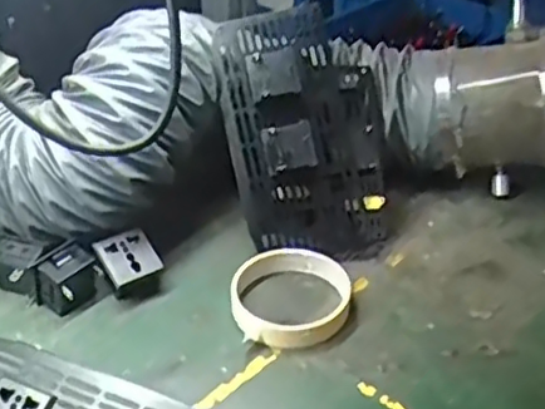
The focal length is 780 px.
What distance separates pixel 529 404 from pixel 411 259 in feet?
0.50

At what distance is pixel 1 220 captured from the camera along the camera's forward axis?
0.56 meters

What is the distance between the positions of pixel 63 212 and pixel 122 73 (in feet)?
0.34

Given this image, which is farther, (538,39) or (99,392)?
(538,39)

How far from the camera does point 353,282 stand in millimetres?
574

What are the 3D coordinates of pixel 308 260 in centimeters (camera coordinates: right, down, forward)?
(2.6, 4.1, 57.8)

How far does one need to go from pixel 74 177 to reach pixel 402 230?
0.846ft

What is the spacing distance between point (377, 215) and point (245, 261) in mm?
114

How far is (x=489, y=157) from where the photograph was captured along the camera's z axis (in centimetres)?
66.4

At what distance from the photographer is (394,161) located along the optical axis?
0.64 metres

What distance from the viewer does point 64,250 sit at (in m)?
0.55

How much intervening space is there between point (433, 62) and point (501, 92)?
6.3cm

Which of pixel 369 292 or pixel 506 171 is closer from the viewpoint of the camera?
pixel 369 292

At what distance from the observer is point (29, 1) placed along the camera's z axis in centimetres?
66.8

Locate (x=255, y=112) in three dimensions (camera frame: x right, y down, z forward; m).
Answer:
(-0.013, -0.070, 0.596)

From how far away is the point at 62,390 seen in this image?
0.45 m

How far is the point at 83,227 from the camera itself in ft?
1.82

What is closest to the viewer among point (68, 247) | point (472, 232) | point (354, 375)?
point (354, 375)

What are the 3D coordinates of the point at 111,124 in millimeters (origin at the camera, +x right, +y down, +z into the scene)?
(-108, -53, 525)

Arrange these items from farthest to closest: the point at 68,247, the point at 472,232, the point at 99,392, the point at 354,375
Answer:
1. the point at 472,232
2. the point at 68,247
3. the point at 354,375
4. the point at 99,392

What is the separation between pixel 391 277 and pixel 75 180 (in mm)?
238

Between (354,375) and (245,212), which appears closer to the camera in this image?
(354,375)

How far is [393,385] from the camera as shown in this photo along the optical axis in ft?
1.63
